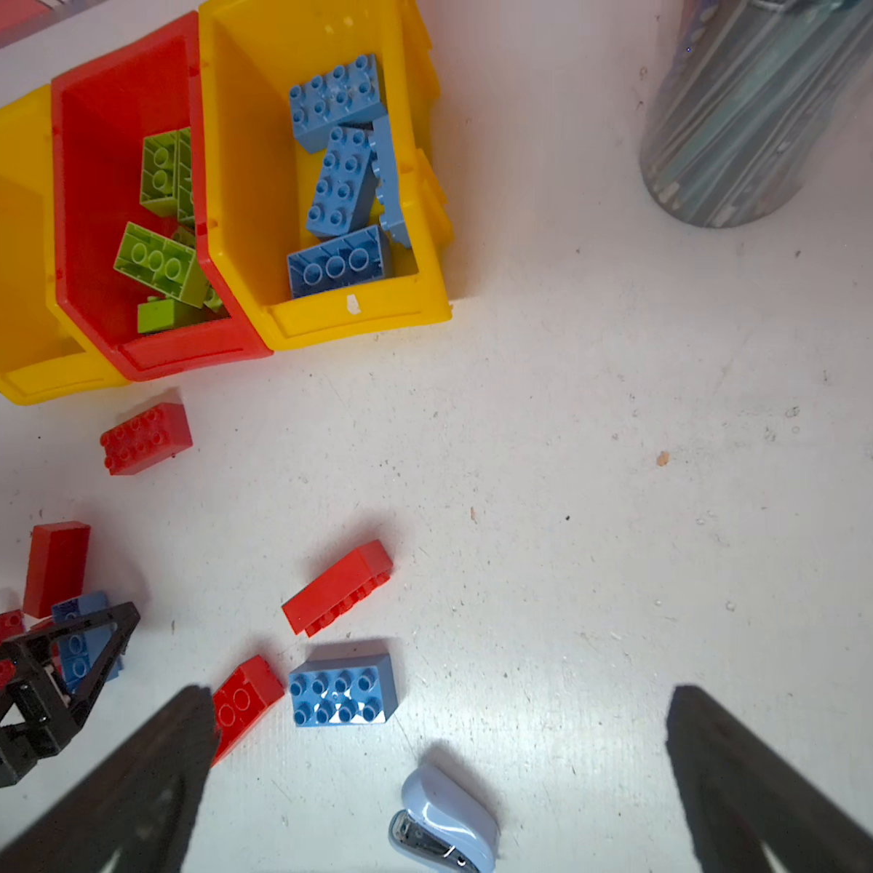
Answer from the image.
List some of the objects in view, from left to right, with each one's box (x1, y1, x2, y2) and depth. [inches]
1. red toy brick: [23, 522, 91, 618], 14.9 in
2. red plastic bin: [52, 12, 271, 381], 13.1 in
3. red toy brick: [100, 402, 193, 475], 13.8 in
4. green toy brick: [113, 222, 210, 308], 12.6 in
5. green toy brick: [137, 298, 206, 335], 13.3 in
6. green toy brick: [140, 131, 180, 217], 14.0 in
7. green toy brick: [176, 127, 195, 227], 13.8 in
8. yellow plastic bin: [197, 0, 453, 350], 12.5 in
9. red toy brick: [213, 656, 284, 764], 12.5 in
10. red toy brick: [282, 540, 392, 637], 11.2 in
11. blue toy brick: [287, 225, 392, 299], 11.9 in
12. blue toy brick: [289, 653, 397, 727], 11.4 in
13. blue toy brick: [289, 54, 385, 154], 12.2 in
14. blue toy brick: [306, 127, 377, 239], 11.9 in
15. blue toy brick: [370, 114, 412, 248], 11.3 in

